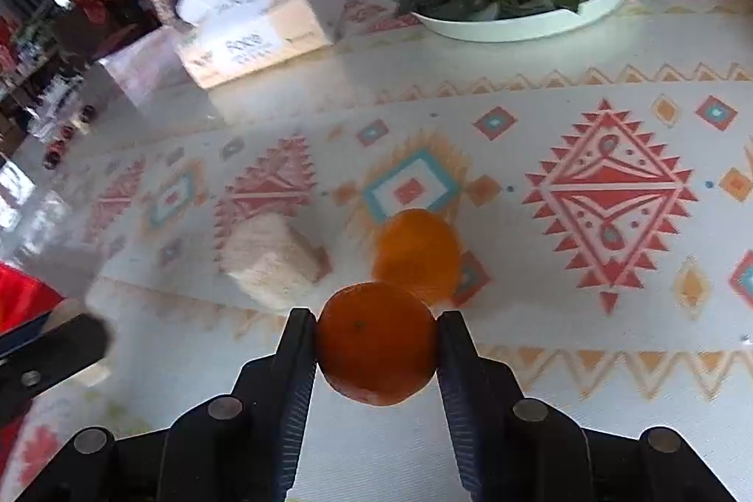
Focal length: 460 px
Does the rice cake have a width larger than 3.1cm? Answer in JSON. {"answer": true}
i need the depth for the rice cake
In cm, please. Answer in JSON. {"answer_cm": 18.0}
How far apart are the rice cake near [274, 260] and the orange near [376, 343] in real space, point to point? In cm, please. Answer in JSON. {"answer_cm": 8.5}
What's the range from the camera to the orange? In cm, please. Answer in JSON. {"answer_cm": 10.5}
